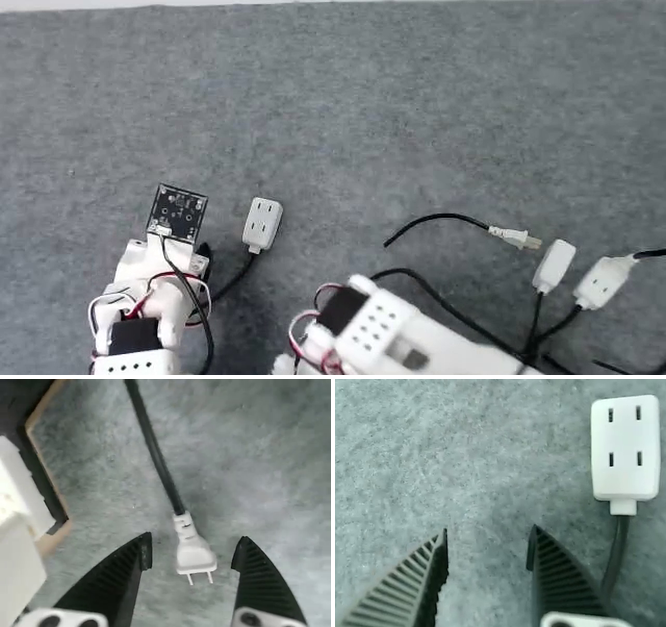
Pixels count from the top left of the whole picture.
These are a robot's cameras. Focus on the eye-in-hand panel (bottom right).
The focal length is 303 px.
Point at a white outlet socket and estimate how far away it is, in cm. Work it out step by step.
Pixel: (624, 447)
Endpoints: (625, 397), (627, 514)
Span in pixels = √((627 - 625)² + (514 - 397)²) = 117 px
True span ≈ 5.6 cm
Depth = focal length · true span / span in pixels = 303 · 5.6 / 117 = 14.5 cm
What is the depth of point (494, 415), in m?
0.192
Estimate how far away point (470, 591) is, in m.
0.162
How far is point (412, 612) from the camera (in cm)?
8.3
